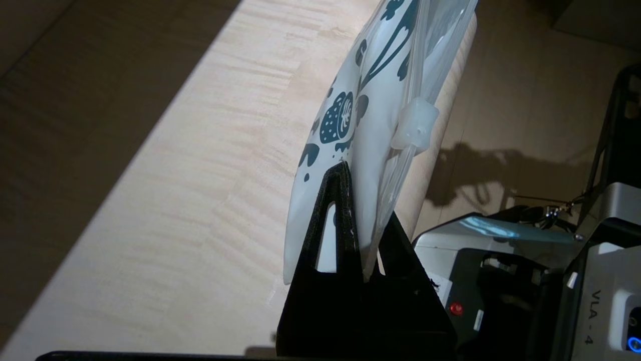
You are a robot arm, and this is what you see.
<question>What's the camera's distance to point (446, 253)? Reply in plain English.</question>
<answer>Approximately 0.710 m.</answer>
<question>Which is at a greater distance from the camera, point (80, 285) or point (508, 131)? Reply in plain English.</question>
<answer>Point (508, 131), I'd say.</answer>
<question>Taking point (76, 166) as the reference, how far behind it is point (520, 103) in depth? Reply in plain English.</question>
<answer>Point (520, 103) is farther by 0.897 m.</answer>
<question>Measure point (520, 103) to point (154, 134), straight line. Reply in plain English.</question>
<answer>Around 1.245 m, point to point.</answer>
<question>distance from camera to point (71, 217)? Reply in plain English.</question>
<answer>Close to 0.230 m.</answer>
